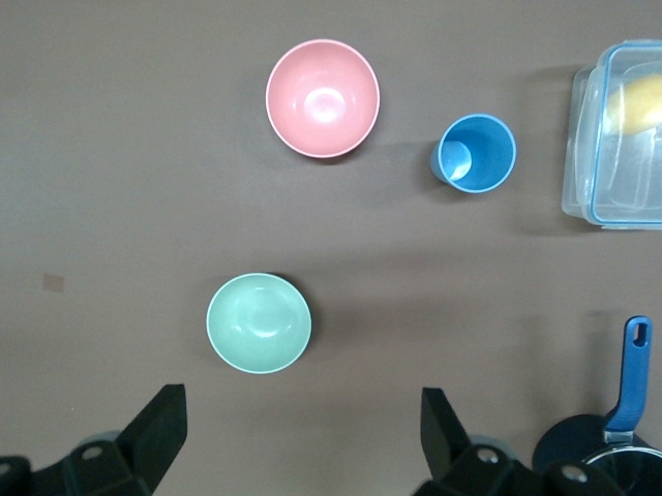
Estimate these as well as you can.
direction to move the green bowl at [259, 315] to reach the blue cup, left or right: right
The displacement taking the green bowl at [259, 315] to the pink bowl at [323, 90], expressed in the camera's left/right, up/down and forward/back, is 0.090 metres to the right, 0.295 metres up and 0.048 metres back.
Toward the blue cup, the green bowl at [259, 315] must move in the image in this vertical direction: up.
